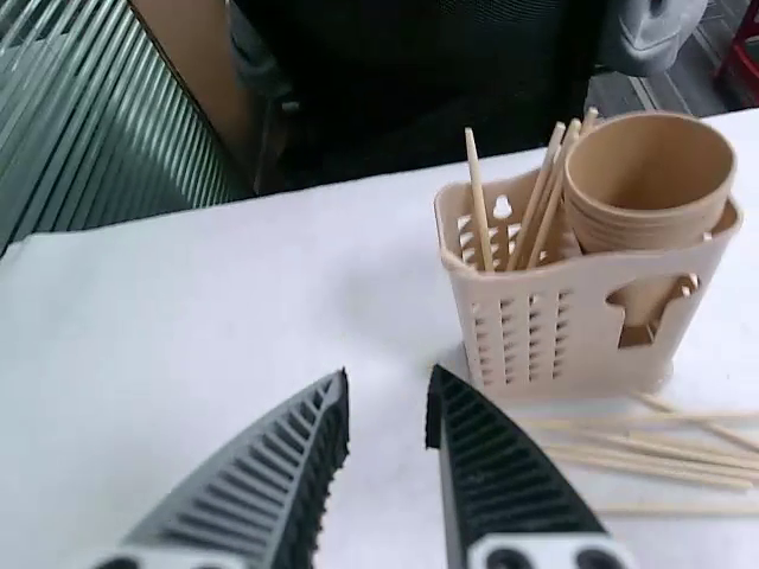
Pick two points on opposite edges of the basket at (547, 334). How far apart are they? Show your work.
Physical size ≈ 13.3 cm
Edge pixels: (454, 289), (712, 276)
Size in the image = √((712 − 454)² + (289 − 276)²) = 258 px
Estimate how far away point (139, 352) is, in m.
0.488
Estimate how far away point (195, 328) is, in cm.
48.8
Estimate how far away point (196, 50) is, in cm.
104.9
